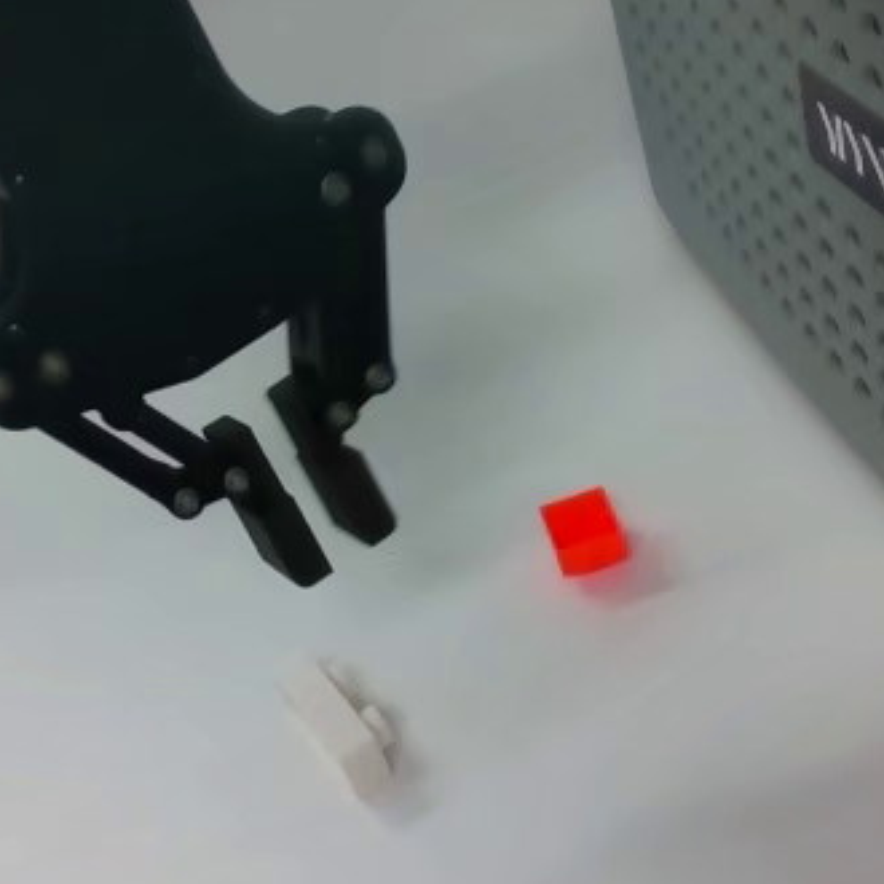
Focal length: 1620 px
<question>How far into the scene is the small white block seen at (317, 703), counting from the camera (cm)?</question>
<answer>37.4</answer>
